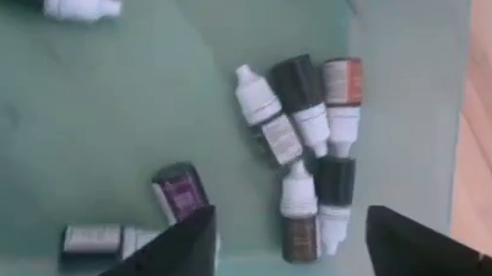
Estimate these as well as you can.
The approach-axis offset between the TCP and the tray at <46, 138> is 2 inches.
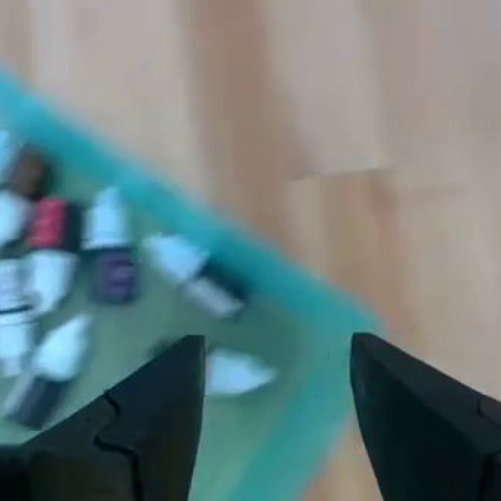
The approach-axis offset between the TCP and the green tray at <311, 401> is 3 inches.
